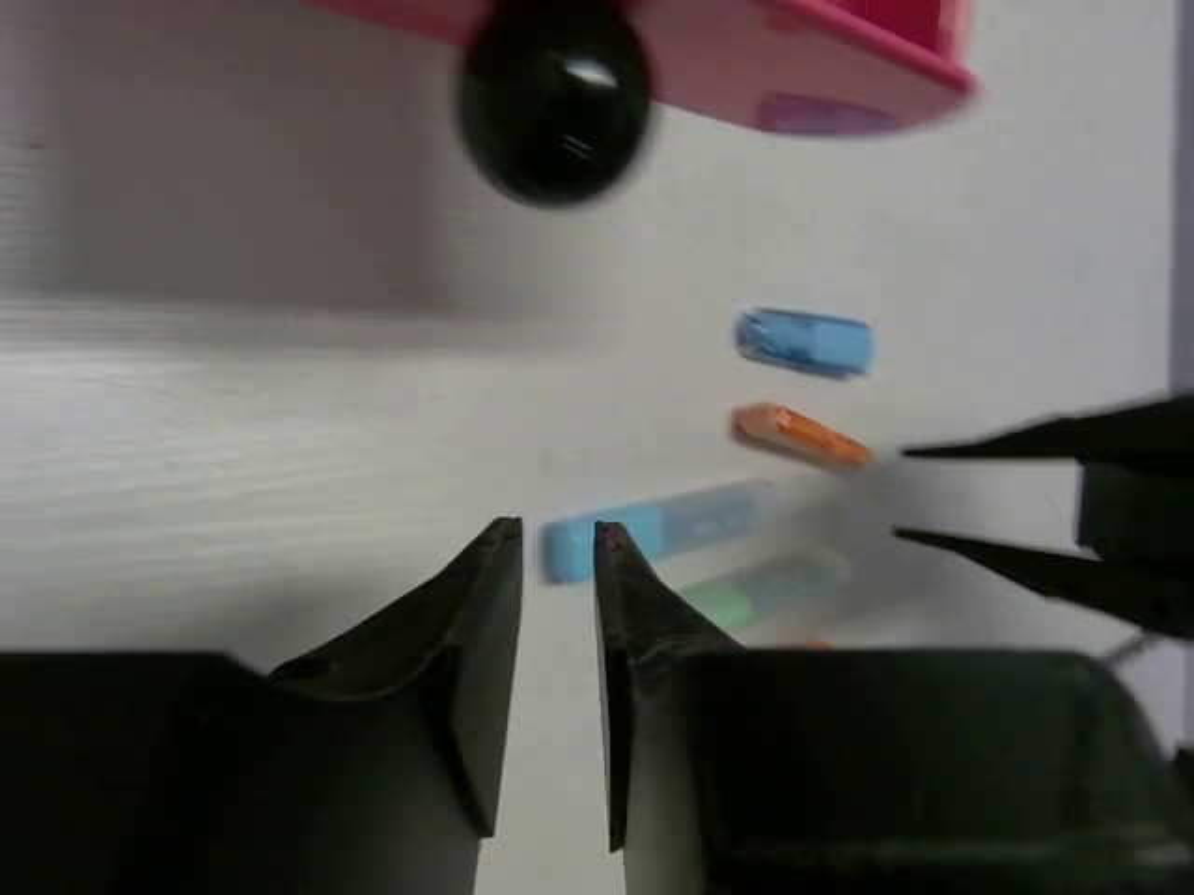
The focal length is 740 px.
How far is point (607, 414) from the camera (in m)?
0.29
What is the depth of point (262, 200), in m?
0.21
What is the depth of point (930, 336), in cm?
41.7
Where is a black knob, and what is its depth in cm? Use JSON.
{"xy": [556, 75], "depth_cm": 10.3}
